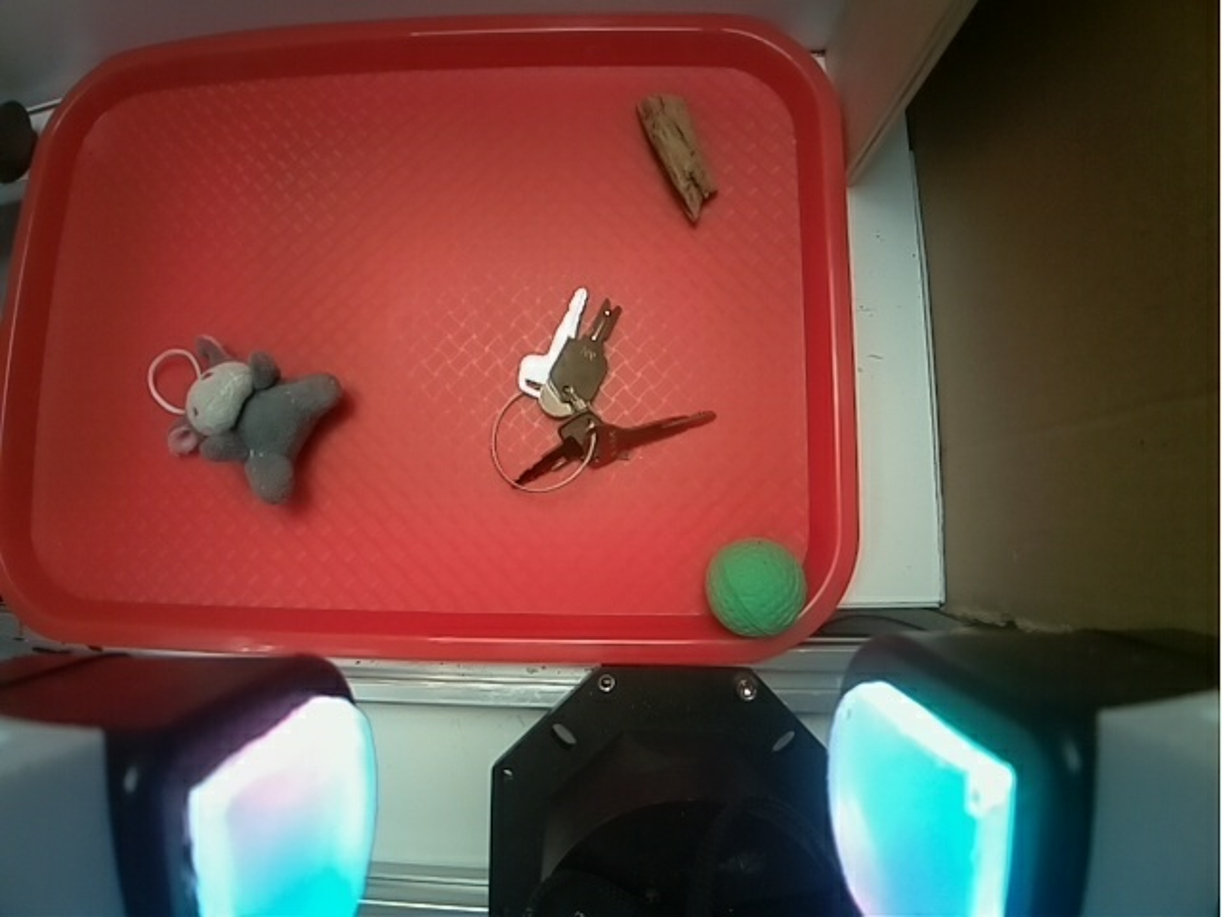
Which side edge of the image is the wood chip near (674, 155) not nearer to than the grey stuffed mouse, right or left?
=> Left
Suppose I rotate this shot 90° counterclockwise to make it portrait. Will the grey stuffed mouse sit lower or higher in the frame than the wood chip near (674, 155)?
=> Lower
